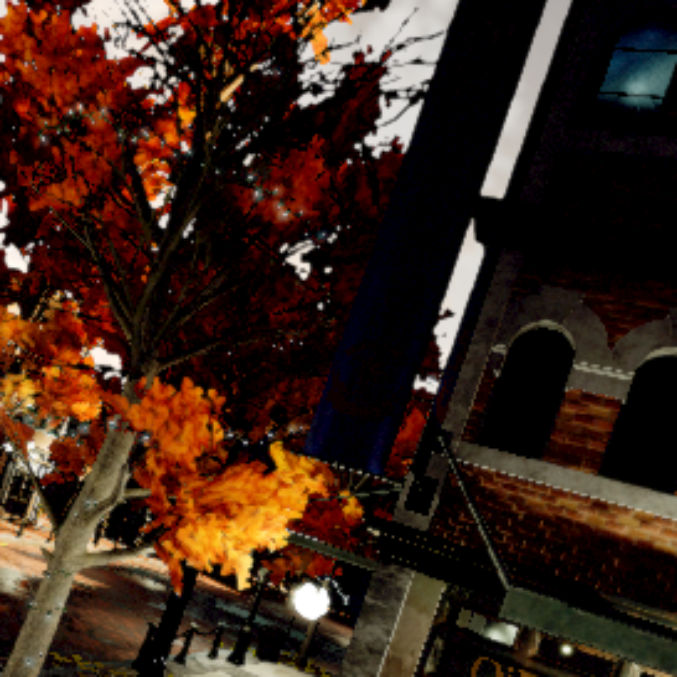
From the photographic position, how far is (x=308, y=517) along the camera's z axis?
12.3 m

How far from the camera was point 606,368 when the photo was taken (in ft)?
23.2

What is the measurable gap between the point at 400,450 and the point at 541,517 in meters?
14.1

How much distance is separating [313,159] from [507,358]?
2387 millimetres

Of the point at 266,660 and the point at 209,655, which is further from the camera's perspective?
the point at 266,660

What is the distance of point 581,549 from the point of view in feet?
21.9

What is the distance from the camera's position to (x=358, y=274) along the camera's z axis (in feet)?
30.2

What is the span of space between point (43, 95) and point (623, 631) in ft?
19.9

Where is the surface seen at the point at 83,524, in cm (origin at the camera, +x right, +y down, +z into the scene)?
(-245, 177, 721)

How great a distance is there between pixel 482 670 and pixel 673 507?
1.94 metres

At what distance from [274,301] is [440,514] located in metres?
3.05

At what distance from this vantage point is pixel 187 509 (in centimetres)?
620

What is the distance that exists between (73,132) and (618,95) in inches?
186

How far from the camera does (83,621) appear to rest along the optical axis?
16.1 meters

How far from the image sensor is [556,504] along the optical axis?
269 inches

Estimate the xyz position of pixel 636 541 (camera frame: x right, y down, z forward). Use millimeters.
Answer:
(2264, 1637, 6624)

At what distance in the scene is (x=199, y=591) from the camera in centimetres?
3144

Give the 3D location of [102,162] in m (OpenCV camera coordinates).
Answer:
(-2.17, -1.57, 7.38)

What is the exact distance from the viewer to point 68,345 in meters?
23.8
